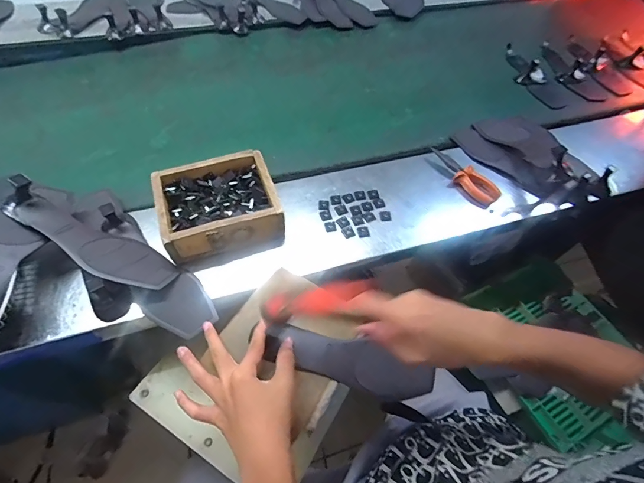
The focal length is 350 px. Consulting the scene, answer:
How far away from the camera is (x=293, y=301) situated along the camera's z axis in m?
0.498

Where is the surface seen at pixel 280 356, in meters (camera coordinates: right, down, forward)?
(-0.049, 0.138, 0.416)

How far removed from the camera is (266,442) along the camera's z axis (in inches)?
13.88

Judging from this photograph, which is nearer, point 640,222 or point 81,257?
point 81,257

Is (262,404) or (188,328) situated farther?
(188,328)

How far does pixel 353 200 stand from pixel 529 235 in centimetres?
53.8

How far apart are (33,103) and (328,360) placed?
0.860m

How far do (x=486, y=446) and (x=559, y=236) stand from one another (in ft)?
2.061

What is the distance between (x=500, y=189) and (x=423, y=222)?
6.65 inches

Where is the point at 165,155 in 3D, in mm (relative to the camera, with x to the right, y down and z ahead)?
(-321, -176, 712)

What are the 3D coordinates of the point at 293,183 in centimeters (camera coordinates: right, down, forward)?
(-5.2, -10.5, 63.6)

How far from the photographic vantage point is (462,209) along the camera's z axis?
646 mm

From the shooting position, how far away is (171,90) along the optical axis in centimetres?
79.3

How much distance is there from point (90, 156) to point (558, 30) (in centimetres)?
125.0

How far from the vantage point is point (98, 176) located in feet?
2.179

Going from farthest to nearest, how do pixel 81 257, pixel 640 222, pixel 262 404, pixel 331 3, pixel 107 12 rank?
pixel 331 3 → pixel 107 12 → pixel 640 222 → pixel 81 257 → pixel 262 404

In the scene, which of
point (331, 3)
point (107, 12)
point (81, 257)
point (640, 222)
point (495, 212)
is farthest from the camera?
point (331, 3)

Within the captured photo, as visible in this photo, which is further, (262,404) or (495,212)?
(495,212)

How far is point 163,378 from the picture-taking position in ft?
1.867

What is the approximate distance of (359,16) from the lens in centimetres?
99.4

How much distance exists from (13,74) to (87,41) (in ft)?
0.631

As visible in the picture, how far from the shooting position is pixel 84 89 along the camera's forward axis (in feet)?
2.614

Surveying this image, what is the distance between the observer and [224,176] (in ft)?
1.955
